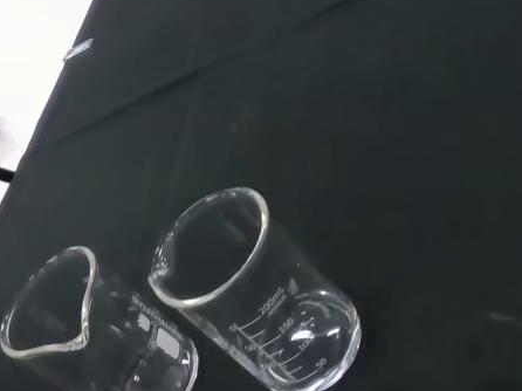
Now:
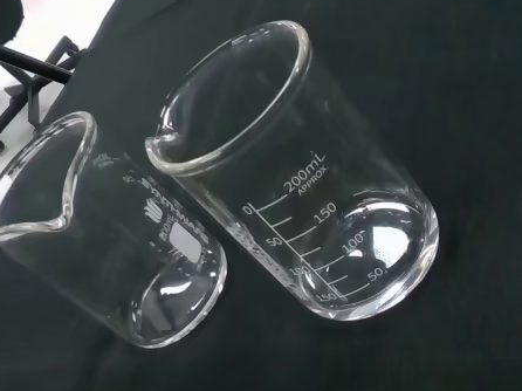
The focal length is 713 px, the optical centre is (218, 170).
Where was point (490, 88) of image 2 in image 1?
[385, 211]
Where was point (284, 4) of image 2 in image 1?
[213, 125]
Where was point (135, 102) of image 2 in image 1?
[86, 207]
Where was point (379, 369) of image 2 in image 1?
out of view
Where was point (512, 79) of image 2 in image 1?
[399, 205]
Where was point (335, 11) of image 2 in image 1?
[258, 135]
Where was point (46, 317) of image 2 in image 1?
out of view
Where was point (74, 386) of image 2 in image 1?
out of view
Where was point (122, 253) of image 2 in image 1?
[121, 358]
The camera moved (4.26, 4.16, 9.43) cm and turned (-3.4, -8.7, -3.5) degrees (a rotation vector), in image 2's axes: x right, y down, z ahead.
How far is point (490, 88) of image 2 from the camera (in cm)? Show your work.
In image 1: (385, 211)
Lens distortion: small
With the camera's turn undone = (385, 211) rotated by (3.4, 8.7, 3.5) degrees = (502, 184)
Parallax in y = 184 − 88 = 96 px
Pixels from centre = 184 − 170 = 14 px
Depth = (focal length × move down − pixels from centre × move ahead) / parallax = (713 × 4.16 − 14 × 9.43) / 96 = (2966.08 − 132.02) / 96 = 2834.06 / 96 = 29.5 cm
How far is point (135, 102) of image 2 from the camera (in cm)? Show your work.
In image 1: (86, 207)
Lens distortion: small
With the camera's turn undone = (86, 207) rotated by (3.4, 8.7, 3.5) degrees = (195, 160)
Parallax in x = 195 − 135 = 60 px
Pixels from centre = 195 − 218 = -23 px
Depth = (focal length × move right − pixels from centre × move ahead) / parallax = (713 × 4.26 − (-23) × 9.43) / 60 = (3037.38 − (-216.89)) / 60 = 3254.27 / 60 = 54.2 cm
